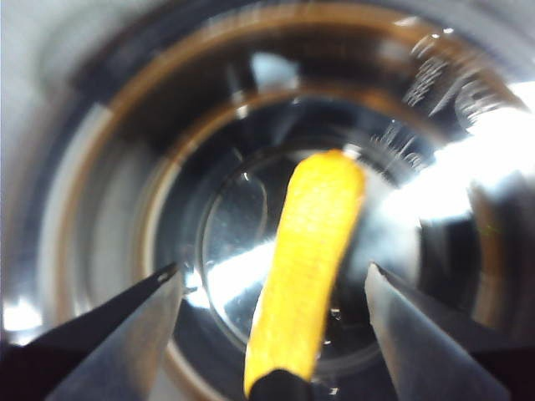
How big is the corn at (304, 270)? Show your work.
True size ≈ 10.2 cm
Edge pixels: (279, 367), (336, 151)
Size in the image = √((336 - 279)² + (367 - 151)²) = 223 px
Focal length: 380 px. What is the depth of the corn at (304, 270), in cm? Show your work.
Depth = focal length · true size / size in the image = 380 · 10.2 / 223 = 17.4 cm
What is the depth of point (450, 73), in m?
0.172
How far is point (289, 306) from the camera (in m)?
0.167
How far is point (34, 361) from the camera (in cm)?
6.3
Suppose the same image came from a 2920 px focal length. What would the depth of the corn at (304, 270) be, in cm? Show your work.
Depth = focal length · true size / size in the image = 2920 · 10.2 / 223 = 133.6 cm
